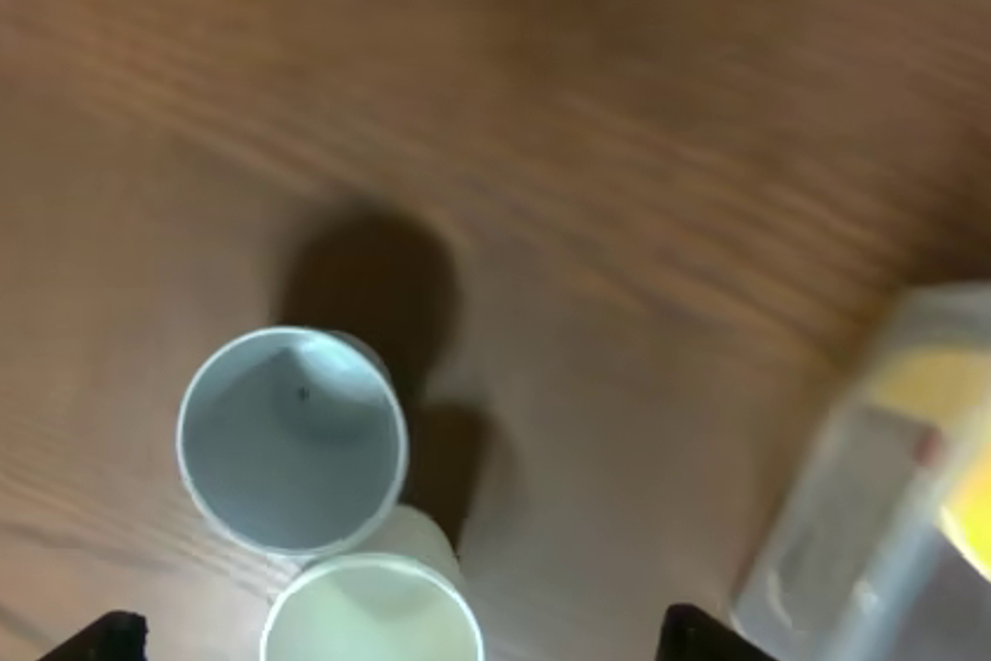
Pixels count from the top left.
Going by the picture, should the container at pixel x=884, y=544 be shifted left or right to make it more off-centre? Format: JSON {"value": "right"}
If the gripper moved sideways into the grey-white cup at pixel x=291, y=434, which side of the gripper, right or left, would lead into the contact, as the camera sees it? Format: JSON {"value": "left"}
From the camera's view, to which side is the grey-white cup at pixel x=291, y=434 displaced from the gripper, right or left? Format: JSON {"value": "left"}
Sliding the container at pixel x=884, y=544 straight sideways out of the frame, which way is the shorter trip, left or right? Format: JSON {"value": "right"}
